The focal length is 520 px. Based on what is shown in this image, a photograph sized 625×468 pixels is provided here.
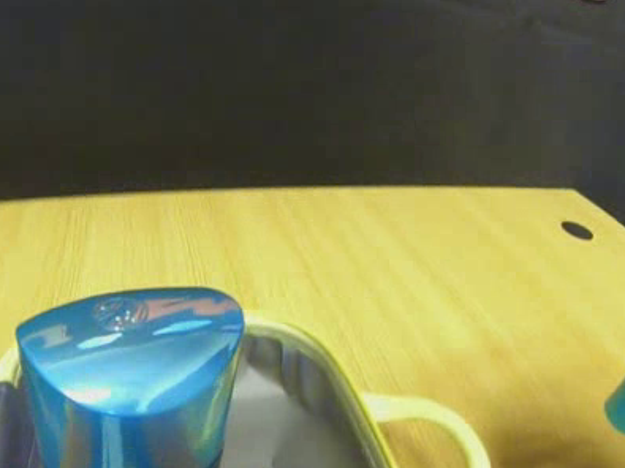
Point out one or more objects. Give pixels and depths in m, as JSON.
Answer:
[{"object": "blue bottle", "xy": [128, 434], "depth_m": 0.072}]

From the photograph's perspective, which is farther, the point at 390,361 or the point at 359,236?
the point at 359,236

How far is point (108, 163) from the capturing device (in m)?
0.556

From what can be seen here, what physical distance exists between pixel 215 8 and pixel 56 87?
19.9 cm

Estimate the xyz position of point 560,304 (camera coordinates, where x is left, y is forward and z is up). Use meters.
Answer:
(-0.307, 0.553, -0.084)

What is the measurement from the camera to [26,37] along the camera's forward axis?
0.425 m

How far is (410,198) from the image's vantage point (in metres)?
0.710

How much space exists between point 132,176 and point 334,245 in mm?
258

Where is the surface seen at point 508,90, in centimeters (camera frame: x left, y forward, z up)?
(-29.9, 67.2, 22.9)

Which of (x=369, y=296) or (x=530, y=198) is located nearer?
(x=369, y=296)

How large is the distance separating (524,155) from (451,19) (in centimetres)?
28.2

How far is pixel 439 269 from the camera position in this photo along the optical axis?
0.574 metres

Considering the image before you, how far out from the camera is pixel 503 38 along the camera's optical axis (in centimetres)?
61.7

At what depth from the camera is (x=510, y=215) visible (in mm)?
715

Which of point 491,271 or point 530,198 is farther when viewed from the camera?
point 530,198

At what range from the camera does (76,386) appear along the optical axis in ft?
0.226

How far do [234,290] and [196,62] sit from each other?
279 millimetres

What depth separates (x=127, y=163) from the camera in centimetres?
56.5
